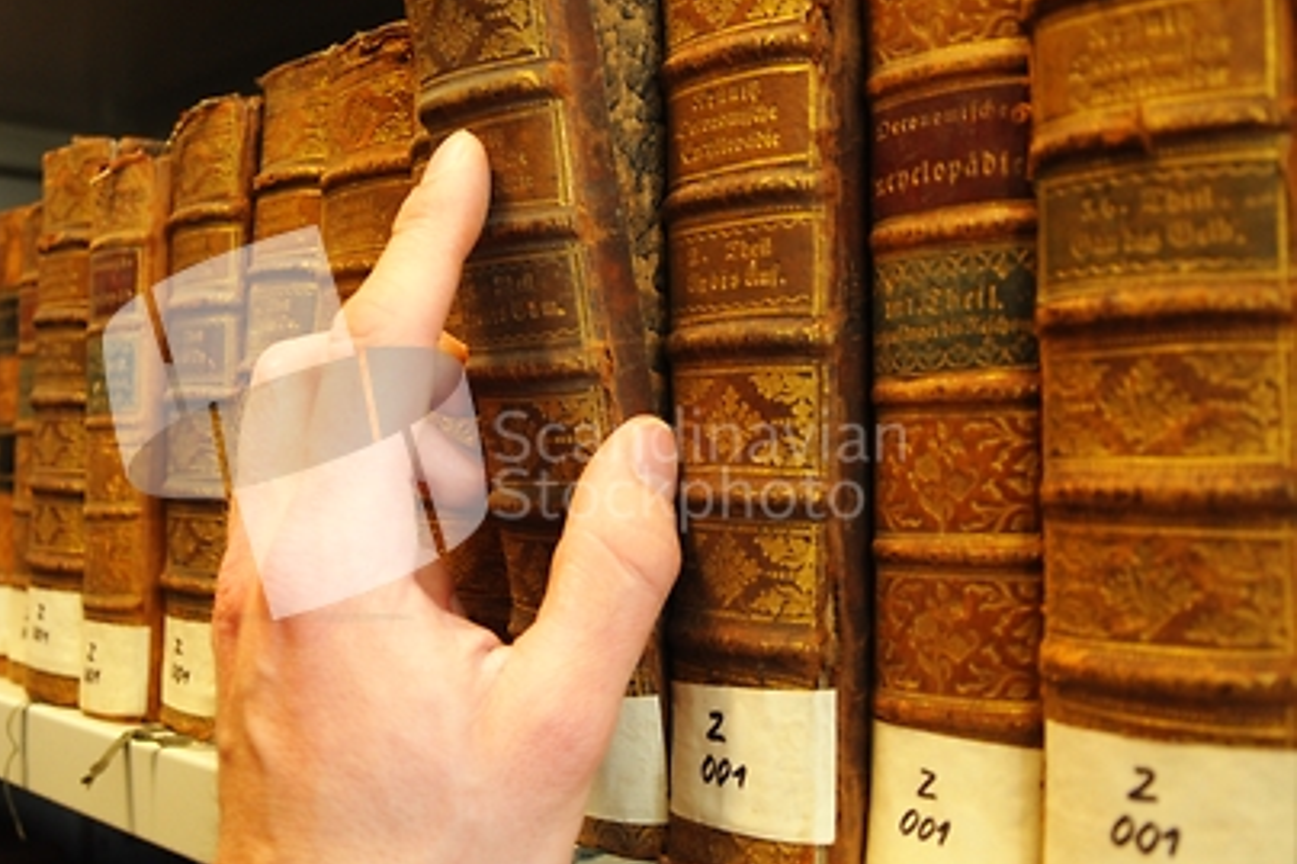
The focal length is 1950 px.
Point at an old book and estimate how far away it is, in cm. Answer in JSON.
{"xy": [955, 428], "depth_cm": 41.9}
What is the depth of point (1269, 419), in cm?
36.7
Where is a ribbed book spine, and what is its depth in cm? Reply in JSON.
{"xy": [194, 361], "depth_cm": 59.1}
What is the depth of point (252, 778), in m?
0.424
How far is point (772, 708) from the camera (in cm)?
43.1
